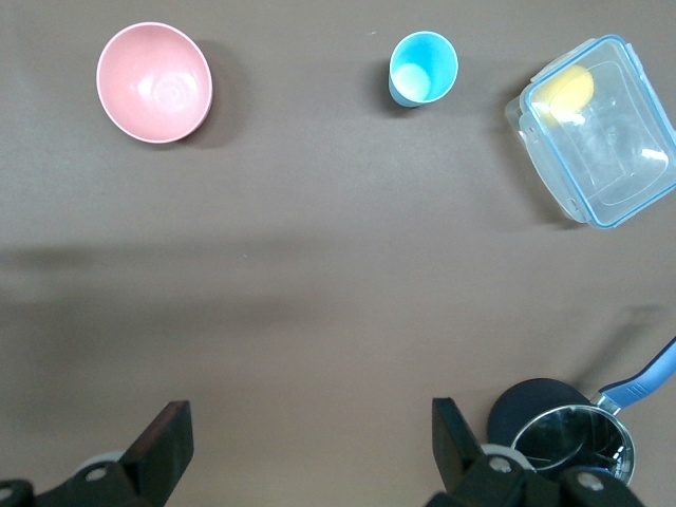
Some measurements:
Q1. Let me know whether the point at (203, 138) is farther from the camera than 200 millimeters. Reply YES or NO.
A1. YES

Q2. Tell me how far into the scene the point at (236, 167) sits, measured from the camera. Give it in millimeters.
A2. ~541 millimeters

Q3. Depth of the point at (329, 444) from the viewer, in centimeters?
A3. ~61.4 centimeters

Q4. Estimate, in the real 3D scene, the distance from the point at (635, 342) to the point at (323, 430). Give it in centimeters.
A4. ~47.8 centimeters

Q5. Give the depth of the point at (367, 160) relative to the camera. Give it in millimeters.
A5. ~543 millimeters

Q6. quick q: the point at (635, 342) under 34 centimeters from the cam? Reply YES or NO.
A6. NO

